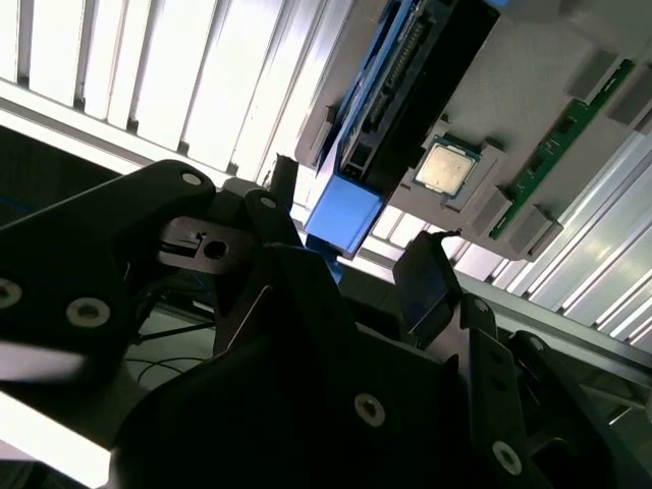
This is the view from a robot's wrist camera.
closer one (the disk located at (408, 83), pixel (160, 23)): disk located at (408, 83)
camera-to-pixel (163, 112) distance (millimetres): 292
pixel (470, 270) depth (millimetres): 348
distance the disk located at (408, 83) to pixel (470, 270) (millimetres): 251
